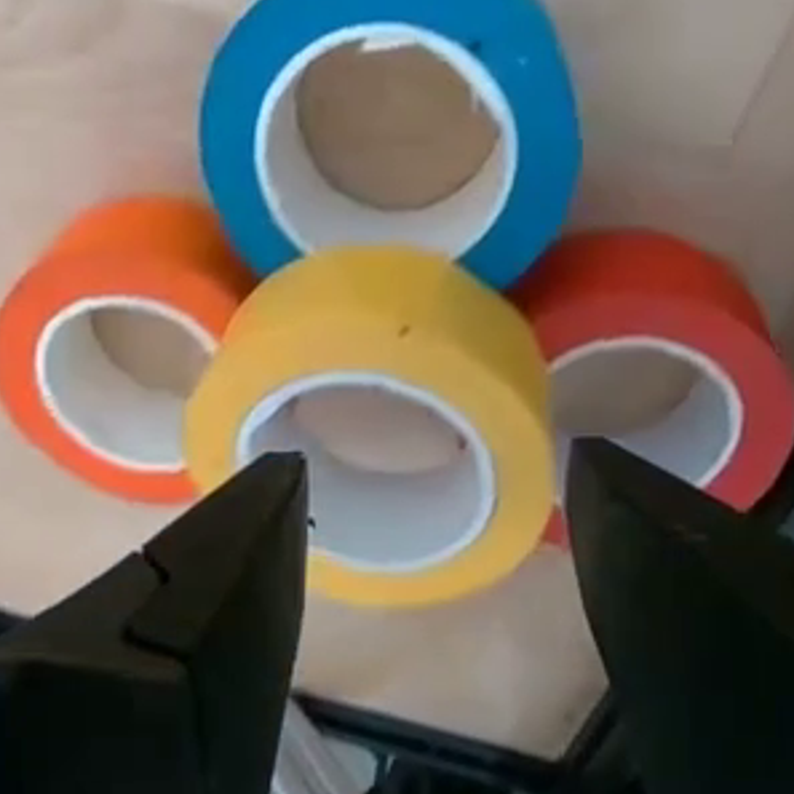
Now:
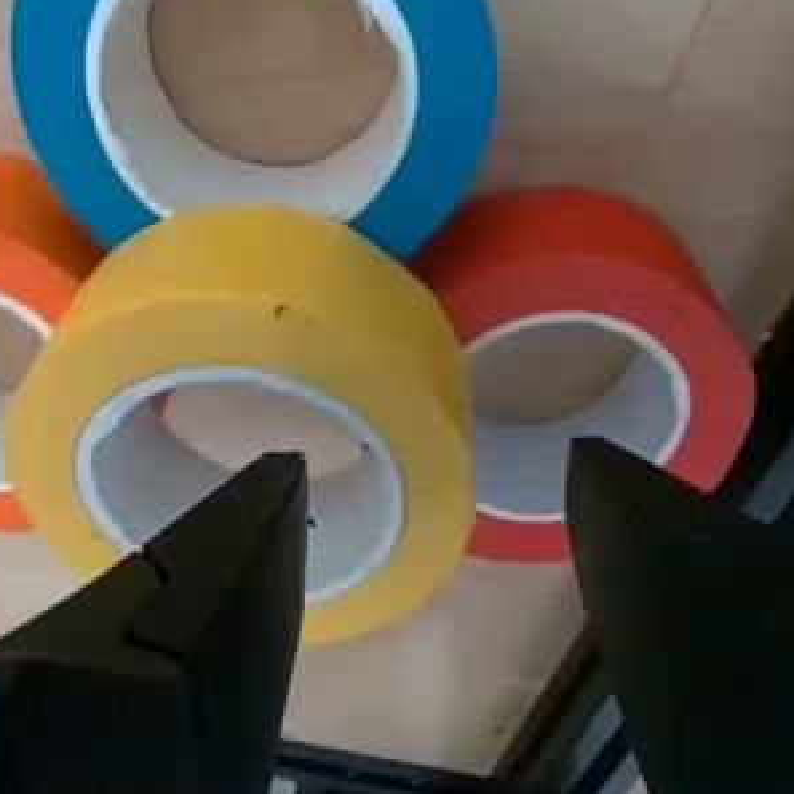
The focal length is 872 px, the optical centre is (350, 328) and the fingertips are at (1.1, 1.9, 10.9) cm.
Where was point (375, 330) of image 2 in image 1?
[476, 348]
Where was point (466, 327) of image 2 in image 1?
[551, 347]
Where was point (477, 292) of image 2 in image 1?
[562, 318]
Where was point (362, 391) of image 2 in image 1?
[464, 398]
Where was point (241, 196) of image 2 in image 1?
[369, 236]
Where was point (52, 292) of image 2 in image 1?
[215, 310]
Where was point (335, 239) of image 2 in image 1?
[444, 274]
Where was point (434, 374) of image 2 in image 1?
[523, 386]
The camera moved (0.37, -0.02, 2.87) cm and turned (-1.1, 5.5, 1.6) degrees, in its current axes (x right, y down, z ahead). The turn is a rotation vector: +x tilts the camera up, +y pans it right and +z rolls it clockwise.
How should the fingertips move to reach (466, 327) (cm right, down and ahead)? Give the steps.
Same point in image 1: (551, 347)
Lens distortion: small
Without the rotation = (551, 347) rotated by (1.1, -5.5, -1.6) degrees = (465, 326)
Disparity in x = 465 − 466 = -1 px, too small to triangulate
Depth by eye ≈ 12.4 cm
Right of the camera = (x − centre x) × depth / focal length = (466 − 350) × 12.4 / 872 = 1.6 cm
Down from the camera = (y − centre y) × depth / focal length = (327 − 328) × 12.4 / 872 = 0.0 cm
From the fingertips = (right, down, depth) − fingertips = (1.6, 0.0, 12.4) − (1.1, 1.9, 10.9) = (0.5, -1.9, 1.5) cm
Between the fingers? no
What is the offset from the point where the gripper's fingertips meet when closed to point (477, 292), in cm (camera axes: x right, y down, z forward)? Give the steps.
Same point in image 1: (562, 318)
Lens distortion: small
Without the rotation = (562, 318) rotated by (1.1, -5.5, -1.6) degrees = (475, 297)
Disparity in y = 297 − 292 = 5 px, too small to triangulate
Depth by eye ≈ 12.2 cm
Right of the camera = (x − centre x) × depth / focal length = (477 − 350) × 12.2 / 872 = 1.8 cm
Down from the camera = (y − centre y) × depth / focal length = (292 − 328) × 12.2 / 872 = -0.5 cm
From the fingertips = (right, down, depth) − fingertips = (1.8, -0.5, 12.2) − (1.1, 1.9, 10.9) = (0.7, -2.4, 1.3) cm
Between the fingers? no
